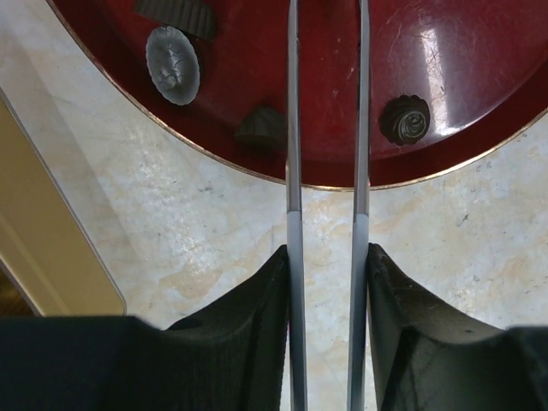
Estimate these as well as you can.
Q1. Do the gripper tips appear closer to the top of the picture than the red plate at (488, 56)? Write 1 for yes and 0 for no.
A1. 0

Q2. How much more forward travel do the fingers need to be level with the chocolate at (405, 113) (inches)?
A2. 3.5 inches

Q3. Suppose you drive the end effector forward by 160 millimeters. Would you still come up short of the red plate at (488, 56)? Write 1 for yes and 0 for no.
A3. 0

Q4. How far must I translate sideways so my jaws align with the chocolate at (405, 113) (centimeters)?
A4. right 4.1 centimeters

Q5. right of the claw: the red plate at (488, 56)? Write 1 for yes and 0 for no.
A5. 1

